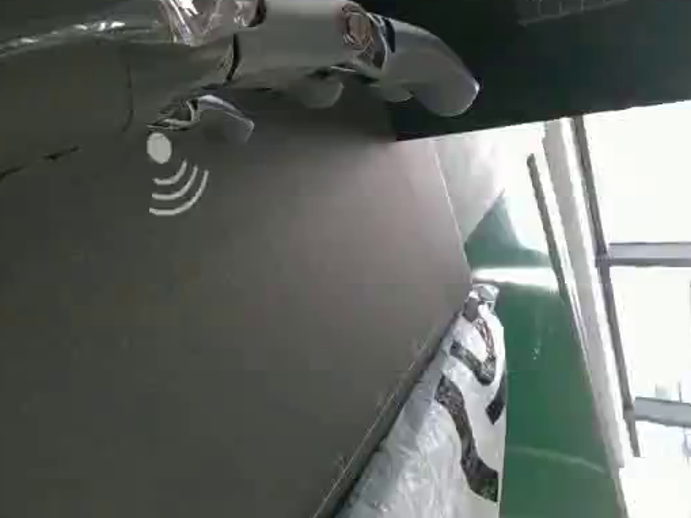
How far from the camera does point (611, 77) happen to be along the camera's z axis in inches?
12.30

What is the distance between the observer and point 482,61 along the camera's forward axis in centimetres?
33.8

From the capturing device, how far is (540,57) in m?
0.322

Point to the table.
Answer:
(193, 362)

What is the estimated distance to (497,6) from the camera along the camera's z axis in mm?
315

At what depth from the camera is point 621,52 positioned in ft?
0.990
